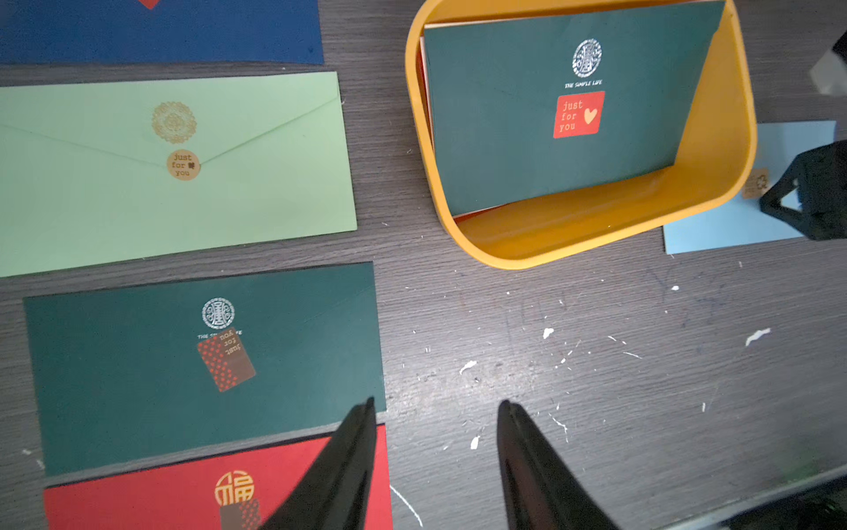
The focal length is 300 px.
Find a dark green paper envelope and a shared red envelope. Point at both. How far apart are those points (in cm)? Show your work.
Dark green paper envelope: at (130, 400), depth ≈ 19.7 cm
Shared red envelope: at (227, 492), depth ≈ 20.9 cm
Offset in the image plane ≈ 8.7 cm
Depth offset = 20.9 − 19.7 = 1.2 cm
Straight-line distance = √(offset in the image plane² + depth offset²) = √(8.7² + 1.2²) = 8.8 cm
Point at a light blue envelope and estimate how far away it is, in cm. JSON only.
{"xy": [730, 225], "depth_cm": 29.2}
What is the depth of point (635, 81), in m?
0.21
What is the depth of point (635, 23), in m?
0.20
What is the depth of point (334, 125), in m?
0.22
